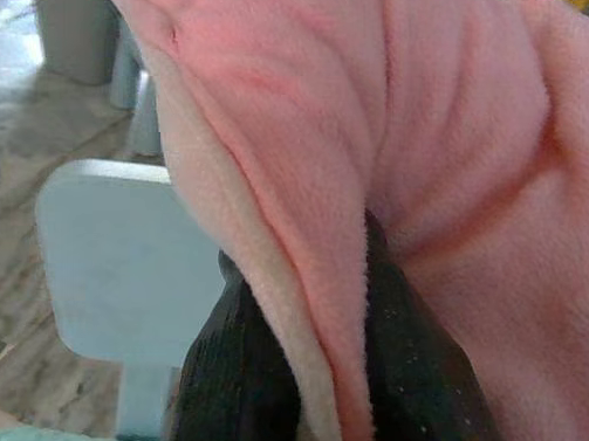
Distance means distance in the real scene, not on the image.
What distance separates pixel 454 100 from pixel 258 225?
59 mm

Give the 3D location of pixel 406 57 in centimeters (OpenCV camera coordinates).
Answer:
(2.2, -3.2, 9.5)

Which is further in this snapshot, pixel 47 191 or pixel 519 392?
pixel 47 191

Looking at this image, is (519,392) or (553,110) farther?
(553,110)

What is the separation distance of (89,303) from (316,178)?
0.379 m

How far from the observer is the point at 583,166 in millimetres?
93

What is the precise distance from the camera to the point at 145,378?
45.0 centimetres

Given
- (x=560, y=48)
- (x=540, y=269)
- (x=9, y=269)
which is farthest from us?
(x=9, y=269)

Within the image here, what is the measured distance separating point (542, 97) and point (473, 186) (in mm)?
27

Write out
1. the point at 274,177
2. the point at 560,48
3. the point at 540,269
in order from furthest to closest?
the point at 560,48 → the point at 540,269 → the point at 274,177

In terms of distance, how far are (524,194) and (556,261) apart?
0.015 metres

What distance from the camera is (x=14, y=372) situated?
2.856 ft

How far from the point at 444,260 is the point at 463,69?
41 millimetres

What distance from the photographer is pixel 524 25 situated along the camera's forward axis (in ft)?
0.375

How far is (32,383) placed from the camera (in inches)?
34.11

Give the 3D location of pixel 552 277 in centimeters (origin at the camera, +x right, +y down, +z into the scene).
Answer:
(4.4, 1.0, 8.4)

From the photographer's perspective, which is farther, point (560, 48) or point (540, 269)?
point (560, 48)

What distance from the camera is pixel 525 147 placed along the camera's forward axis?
9.8 cm

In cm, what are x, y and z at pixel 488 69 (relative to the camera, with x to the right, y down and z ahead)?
(4.1, -3.2, 10.2)

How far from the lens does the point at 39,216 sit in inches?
13.78

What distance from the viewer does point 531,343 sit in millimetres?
81

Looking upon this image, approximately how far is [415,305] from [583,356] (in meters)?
0.035

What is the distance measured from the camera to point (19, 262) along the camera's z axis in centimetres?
102.4
